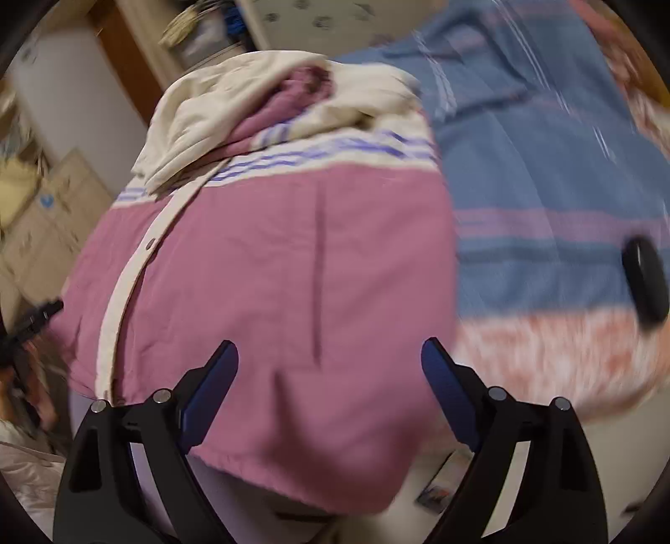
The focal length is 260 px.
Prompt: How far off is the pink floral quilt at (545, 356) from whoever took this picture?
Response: 4.4 inches

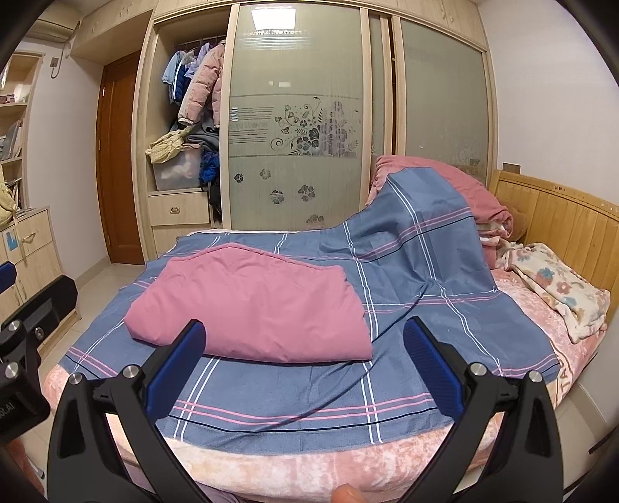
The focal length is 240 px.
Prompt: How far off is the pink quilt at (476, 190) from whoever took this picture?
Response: 33.5 inches

